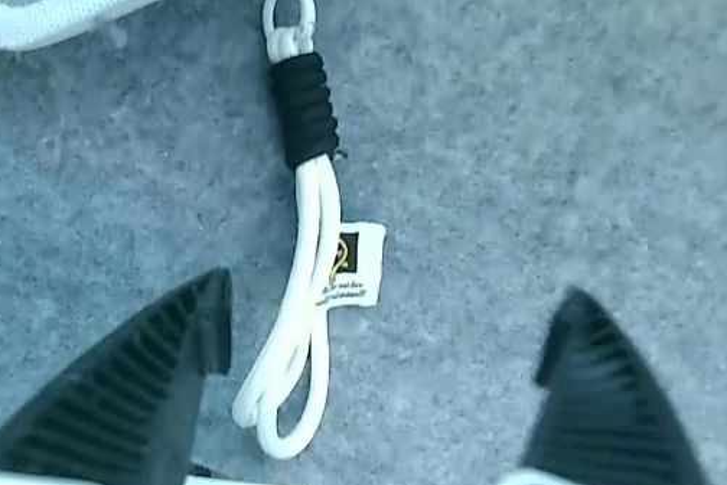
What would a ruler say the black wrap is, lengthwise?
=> 3.1 centimetres
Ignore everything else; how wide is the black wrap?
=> 1.6 centimetres
